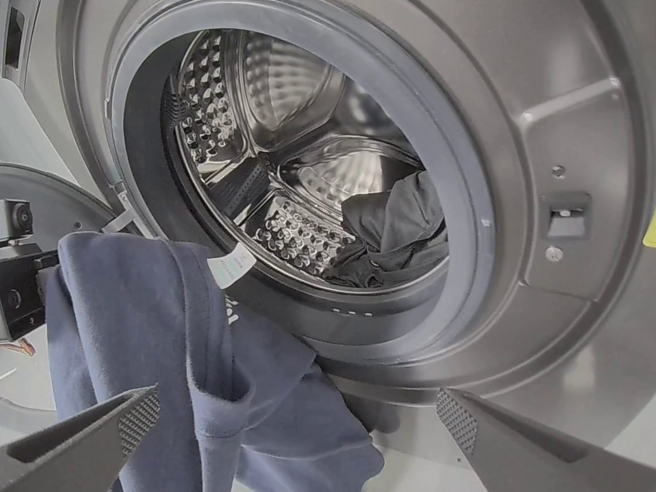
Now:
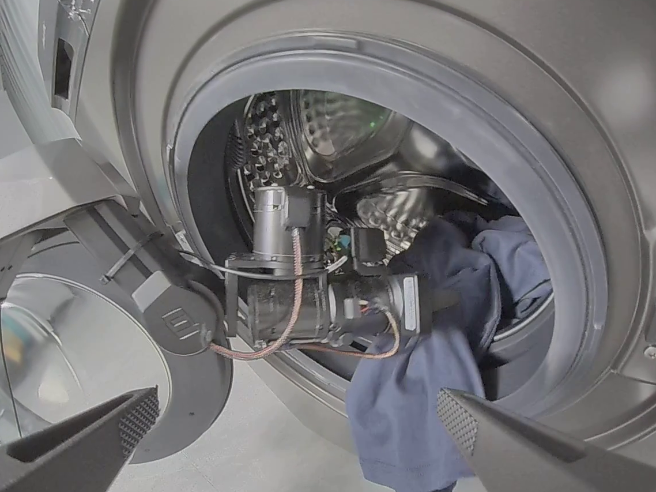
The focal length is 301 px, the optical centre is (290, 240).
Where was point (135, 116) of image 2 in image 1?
[78, 75]
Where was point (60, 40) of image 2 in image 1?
[13, 10]
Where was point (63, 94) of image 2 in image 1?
[14, 64]
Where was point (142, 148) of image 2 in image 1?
[83, 104]
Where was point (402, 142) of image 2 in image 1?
[338, 107]
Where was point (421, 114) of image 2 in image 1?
[295, 36]
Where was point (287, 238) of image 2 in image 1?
moved
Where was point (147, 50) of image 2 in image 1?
[88, 11]
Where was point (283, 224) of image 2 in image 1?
moved
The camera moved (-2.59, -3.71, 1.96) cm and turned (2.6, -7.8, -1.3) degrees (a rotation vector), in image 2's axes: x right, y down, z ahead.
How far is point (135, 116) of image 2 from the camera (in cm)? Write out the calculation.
Match in image 1: (78, 75)
Lens distortion: too large to triangulate
Estimated depth ≈ 21.8 cm
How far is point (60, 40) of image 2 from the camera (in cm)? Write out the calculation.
Match in image 1: (13, 10)
Lens distortion: too large to triangulate
Estimated depth ≈ 19.0 cm
